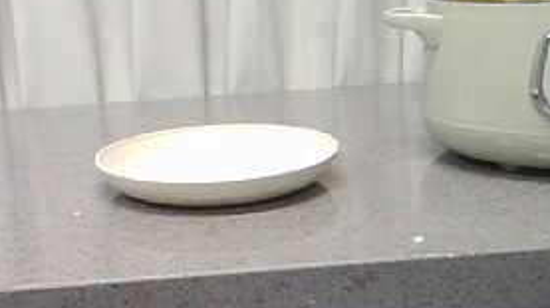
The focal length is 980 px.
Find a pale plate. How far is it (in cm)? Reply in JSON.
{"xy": [205, 165], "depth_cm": 83.9}
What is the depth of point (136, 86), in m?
1.21
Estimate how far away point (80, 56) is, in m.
1.20
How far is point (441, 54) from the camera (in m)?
0.79
